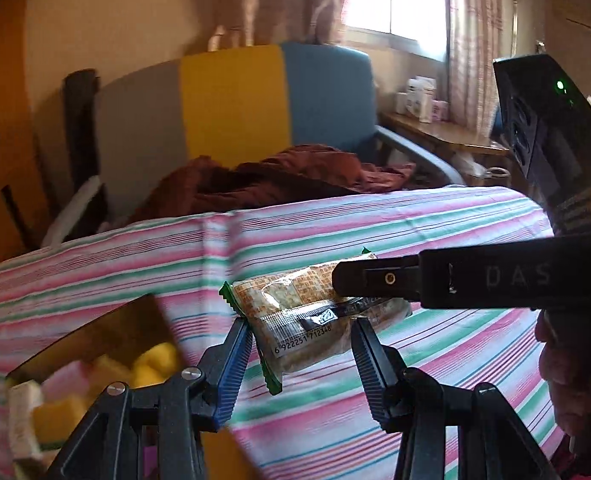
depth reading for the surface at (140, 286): 32.5 centimeters
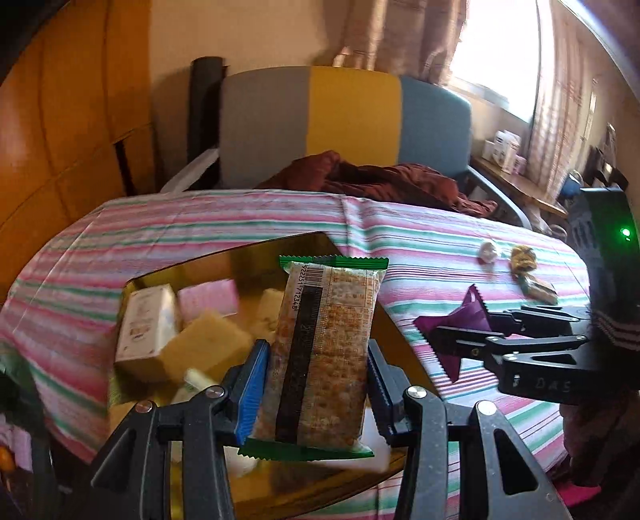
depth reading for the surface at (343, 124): 82.7 centimeters
